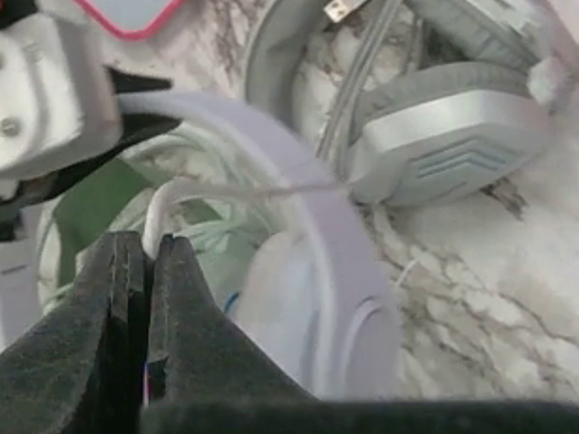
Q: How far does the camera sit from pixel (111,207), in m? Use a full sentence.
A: Measured from the camera, pixel (111,207) is 0.598 meters away.
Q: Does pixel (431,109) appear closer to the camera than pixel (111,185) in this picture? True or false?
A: true
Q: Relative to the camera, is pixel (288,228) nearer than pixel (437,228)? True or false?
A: true
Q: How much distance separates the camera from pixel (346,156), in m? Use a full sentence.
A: The camera is separated from pixel (346,156) by 0.481 meters.
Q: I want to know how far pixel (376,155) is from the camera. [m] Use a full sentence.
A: By my estimate, pixel (376,155) is 0.458 meters from the camera.
